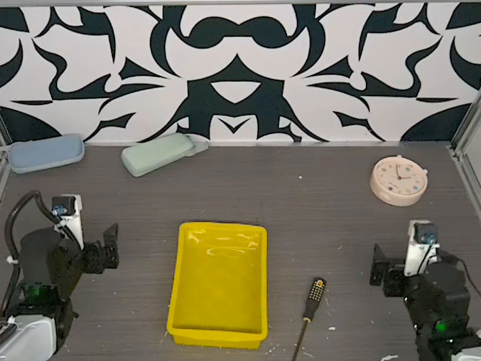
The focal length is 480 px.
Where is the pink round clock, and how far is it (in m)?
(400, 180), 1.129 m
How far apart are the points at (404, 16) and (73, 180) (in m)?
0.840
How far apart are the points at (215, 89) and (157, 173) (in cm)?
24.8
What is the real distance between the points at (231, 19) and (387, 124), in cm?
50.4
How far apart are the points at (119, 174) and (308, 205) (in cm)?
46.1
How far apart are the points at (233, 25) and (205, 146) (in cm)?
31.3
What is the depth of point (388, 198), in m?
1.109
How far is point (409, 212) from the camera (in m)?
1.120
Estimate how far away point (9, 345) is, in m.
0.547
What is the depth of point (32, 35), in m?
1.043
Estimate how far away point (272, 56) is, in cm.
109.2
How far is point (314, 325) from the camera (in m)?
0.932
